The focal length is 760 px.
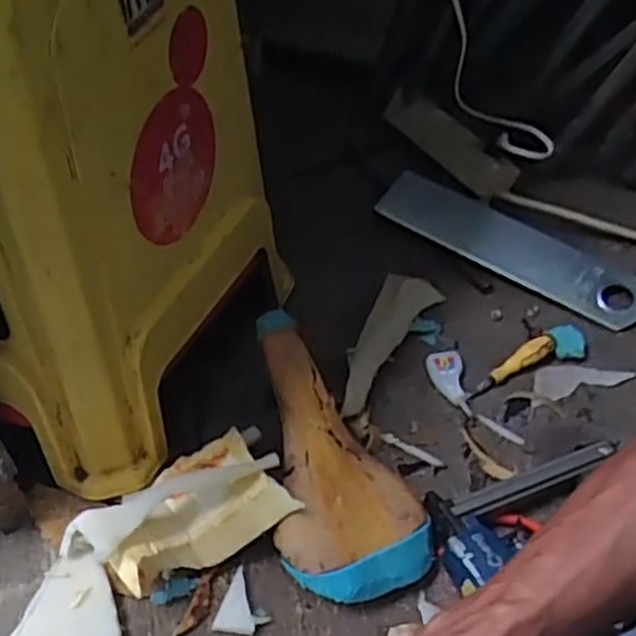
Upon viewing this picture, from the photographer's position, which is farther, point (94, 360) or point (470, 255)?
point (470, 255)

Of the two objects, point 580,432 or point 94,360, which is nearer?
point 94,360

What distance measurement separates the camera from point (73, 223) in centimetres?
53.0

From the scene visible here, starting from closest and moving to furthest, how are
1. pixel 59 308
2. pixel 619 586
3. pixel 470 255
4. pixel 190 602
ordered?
pixel 619 586, pixel 59 308, pixel 190 602, pixel 470 255

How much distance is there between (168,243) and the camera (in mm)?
640

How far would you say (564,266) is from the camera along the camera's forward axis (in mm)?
927

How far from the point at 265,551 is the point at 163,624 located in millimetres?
111

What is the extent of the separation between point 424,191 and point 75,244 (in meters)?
0.541

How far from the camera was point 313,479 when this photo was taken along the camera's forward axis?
2.178 feet

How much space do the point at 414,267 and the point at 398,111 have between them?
0.263 m

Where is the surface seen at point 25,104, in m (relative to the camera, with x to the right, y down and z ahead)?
(-0.176, -0.127, 0.451)

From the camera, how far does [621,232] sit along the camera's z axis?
39.42 inches

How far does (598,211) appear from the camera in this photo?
1.032 meters

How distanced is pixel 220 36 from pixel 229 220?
154 mm

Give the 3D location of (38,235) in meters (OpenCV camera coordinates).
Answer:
(-0.196, -0.058, 0.517)

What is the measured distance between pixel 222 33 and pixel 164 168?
0.383 feet

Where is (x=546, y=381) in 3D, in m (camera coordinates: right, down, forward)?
(0.228, 0.071, 0.832)

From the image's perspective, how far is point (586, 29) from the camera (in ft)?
3.222

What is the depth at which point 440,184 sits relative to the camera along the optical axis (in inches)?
39.17

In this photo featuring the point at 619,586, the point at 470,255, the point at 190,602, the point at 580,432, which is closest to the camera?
the point at 619,586

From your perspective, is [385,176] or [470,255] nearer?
[470,255]

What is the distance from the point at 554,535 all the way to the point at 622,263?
59.2 centimetres

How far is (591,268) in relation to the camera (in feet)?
3.037
